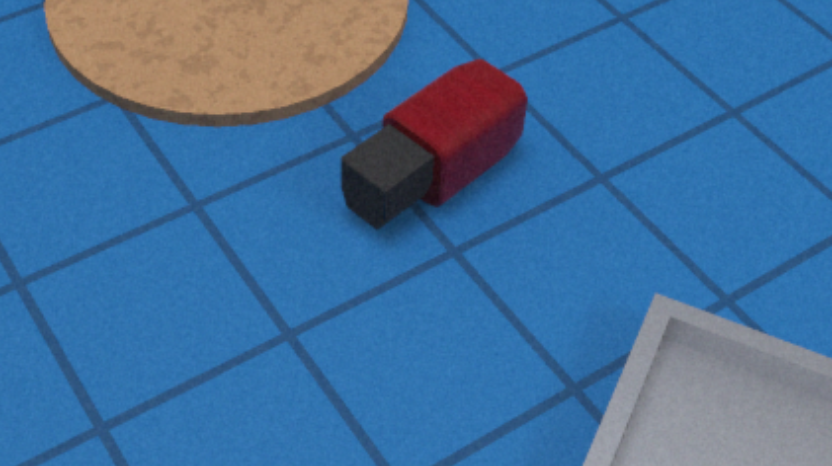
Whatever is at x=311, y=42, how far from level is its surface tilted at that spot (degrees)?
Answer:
0
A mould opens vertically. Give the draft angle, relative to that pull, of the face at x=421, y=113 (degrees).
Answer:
90
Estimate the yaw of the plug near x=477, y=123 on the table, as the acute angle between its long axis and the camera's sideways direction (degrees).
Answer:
46
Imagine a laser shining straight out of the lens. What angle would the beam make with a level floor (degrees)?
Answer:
50
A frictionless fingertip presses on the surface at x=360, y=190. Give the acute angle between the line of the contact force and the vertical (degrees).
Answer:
90
